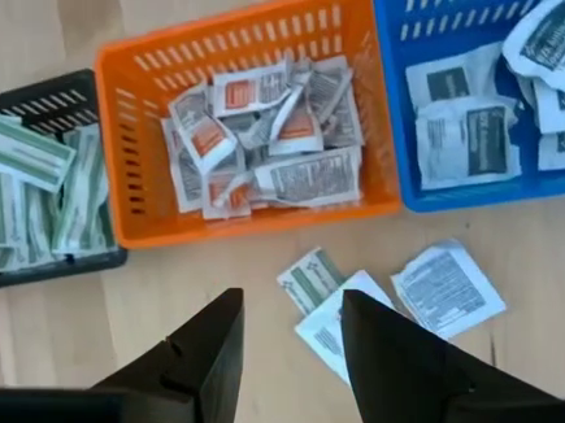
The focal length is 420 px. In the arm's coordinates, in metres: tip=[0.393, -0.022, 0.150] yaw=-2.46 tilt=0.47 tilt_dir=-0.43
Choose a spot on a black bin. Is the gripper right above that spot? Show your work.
Black bin: pixel (4, 182)
Where the gripper would land: (326, 285)
Gap right in the image ≈ -0.199 m
Gap up in the image ≈ 0.066 m
Image right, in the arm's axes = (cos(yaw), sin(yaw)) = (cos(-2.46), sin(-2.46)) = (-0.777, -0.630)
Image up, in the arm's axes = (-sin(yaw), cos(yaw)) = (0.630, -0.777)
Move = gap right × image right + gap up × image up = -0.199 × (-0.777, -0.630) + 0.066 × (0.630, -0.777) = (0.196, 0.074) m
New position = tip + move = (0.393, -0.022) + (0.196, 0.074) = (0.589, 0.052) m
Distance to move = √(0.196² + 0.074²) = 0.210 m
Lined up (within 0.02 m)? 0.210 ≥ 0.02, so no
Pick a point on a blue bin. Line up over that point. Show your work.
Blue bin: pixel (522, 90)
Where the gripper would land: (326, 285)
Gap right in the image ≈ 0.106 m
Gap up in the image ≈ 0.104 m
Image right, in the arm's axes = (cos(yaw), sin(yaw)) = (cos(-2.46), sin(-2.46)) = (-0.777, -0.630)
Image up, in the arm's axes = (-sin(yaw), cos(yaw)) = (0.630, -0.777)
Move = gap right × image right + gap up × image up = 0.106 × (-0.777, -0.630) + 0.104 × (0.630, -0.777) = (-0.017, -0.148) m
New position = tip + move = (0.393, -0.022) + (-0.017, -0.148) = (0.376, -0.170) m
Distance to move = √((-0.017)² + (-0.148)²) = 0.149 m
Lined up before the move (within 0.02 m)? 0.149 ≥ 0.02, so no
